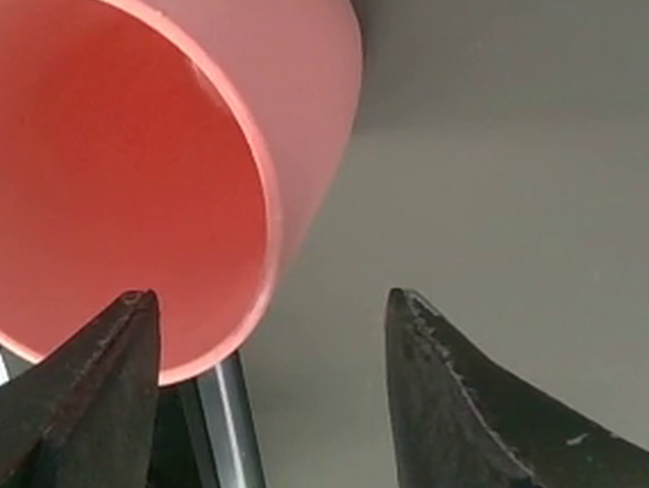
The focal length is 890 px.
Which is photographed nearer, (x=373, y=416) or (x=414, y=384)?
(x=414, y=384)

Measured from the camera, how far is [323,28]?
18.6cm

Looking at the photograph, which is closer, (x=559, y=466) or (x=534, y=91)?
(x=559, y=466)

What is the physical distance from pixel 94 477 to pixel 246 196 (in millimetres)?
121

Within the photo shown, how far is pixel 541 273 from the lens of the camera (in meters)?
0.246

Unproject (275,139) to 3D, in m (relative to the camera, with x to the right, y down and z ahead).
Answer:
(-0.008, -0.016, 0.139)

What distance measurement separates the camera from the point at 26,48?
0.173 metres

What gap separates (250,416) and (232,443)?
1.1 cm

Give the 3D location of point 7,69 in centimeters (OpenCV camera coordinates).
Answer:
(-6.3, -3.5, 17.1)

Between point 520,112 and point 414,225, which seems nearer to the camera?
point 520,112

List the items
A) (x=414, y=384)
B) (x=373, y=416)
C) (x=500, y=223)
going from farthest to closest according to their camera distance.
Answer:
(x=373, y=416), (x=500, y=223), (x=414, y=384)

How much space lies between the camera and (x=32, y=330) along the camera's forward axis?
171mm

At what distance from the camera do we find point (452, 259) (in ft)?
0.827

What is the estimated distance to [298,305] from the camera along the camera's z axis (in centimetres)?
27.5

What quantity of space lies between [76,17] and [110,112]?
1.25 inches

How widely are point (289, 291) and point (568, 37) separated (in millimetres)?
111

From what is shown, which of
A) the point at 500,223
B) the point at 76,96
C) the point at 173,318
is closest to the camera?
the point at 173,318

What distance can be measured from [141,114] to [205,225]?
0.038 meters

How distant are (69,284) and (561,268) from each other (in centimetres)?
13.2

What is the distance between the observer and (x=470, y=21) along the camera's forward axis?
22.1cm

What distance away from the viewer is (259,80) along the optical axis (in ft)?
0.462

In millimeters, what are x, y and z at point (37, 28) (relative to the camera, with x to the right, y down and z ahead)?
(-57, -43, 171)

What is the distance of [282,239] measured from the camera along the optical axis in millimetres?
144
